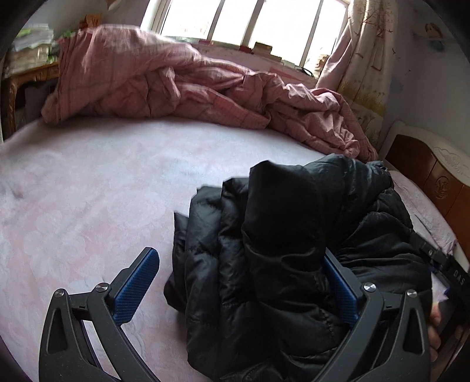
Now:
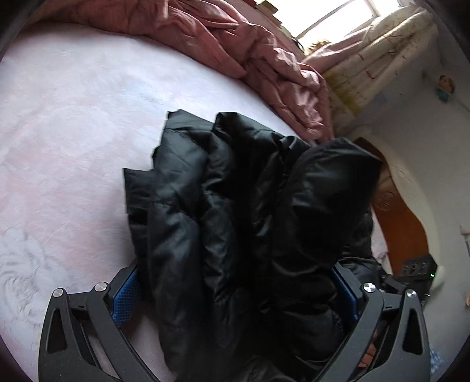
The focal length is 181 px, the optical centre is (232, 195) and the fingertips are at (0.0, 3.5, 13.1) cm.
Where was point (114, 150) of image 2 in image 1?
[168, 220]
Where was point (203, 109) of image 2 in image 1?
[237, 169]
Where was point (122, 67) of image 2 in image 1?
[158, 152]
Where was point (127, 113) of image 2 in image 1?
[173, 190]
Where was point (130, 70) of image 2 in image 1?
[165, 153]
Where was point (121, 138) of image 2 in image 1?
[171, 210]
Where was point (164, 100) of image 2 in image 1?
[201, 172]
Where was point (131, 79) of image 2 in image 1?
[169, 161]
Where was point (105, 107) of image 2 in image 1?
[154, 189]
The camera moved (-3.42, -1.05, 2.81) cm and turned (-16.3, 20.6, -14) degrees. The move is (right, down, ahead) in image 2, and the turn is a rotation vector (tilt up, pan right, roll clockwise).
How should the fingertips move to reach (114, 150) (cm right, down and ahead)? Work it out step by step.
Match in image 1: (168, 220)
Lens distortion: too large to triangulate
Estimated depth ≈ 11.7 cm
Right of the camera ≈ -9.3 cm
Down from the camera ≈ -3.6 cm
From the fingertips = (right, down, depth) − fingertips = (-9.3, -3.6, 11.7) − (0.0, 3.5, 13.1) = (-9.3, -7.1, -1.4) cm
Is that point where the fingertips would close? no
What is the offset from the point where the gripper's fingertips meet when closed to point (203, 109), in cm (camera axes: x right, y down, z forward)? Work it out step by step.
Match in image 1: (237, 169)
Lens distortion: too large to triangulate
Estimated depth ≈ 25.0 cm
Right of the camera ≈ -4.5 cm
Down from the camera ≈ -13.1 cm
From the fingertips = (right, down, depth) − fingertips = (-4.5, -13.1, 25.0) − (0.0, 3.5, 13.1) = (-4.5, -16.6, 11.9) cm
Is that point where the fingertips would close? no
